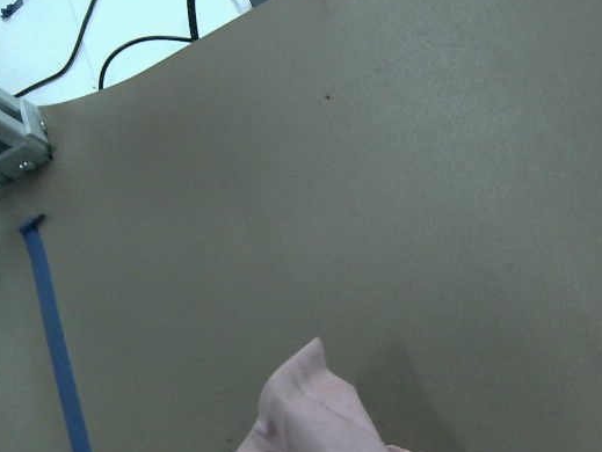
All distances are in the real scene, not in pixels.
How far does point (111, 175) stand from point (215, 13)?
0.218 meters

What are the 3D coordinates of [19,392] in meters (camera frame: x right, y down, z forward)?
(-0.148, 0.087, 0.289)

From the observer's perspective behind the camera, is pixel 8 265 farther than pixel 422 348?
Yes

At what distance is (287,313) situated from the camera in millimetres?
259

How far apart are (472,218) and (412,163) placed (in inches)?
1.59

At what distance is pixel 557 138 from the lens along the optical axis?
0.246m

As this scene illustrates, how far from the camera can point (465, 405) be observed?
223 mm

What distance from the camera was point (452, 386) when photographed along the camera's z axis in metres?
0.227

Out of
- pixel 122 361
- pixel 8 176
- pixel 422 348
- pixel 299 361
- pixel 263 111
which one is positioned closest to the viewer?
pixel 299 361

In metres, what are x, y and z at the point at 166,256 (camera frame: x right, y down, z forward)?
(-0.071, 0.016, 0.288)

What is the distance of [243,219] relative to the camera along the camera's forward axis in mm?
282

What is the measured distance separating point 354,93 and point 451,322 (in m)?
0.130

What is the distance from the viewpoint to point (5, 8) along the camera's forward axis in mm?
543

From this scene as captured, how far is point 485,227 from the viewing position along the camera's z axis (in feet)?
0.799

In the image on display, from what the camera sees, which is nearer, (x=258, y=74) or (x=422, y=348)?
(x=422, y=348)

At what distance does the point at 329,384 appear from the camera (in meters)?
0.195

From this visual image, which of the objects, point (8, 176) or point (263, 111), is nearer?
point (263, 111)

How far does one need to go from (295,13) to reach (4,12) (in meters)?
0.382

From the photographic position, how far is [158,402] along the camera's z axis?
0.265 m

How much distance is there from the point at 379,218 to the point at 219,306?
0.091 metres

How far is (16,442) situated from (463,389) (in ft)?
0.736

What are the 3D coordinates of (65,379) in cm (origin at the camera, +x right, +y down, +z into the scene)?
(-12.1, 7.9, 28.3)

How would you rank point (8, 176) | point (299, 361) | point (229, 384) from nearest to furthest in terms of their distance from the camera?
1. point (299, 361)
2. point (229, 384)
3. point (8, 176)
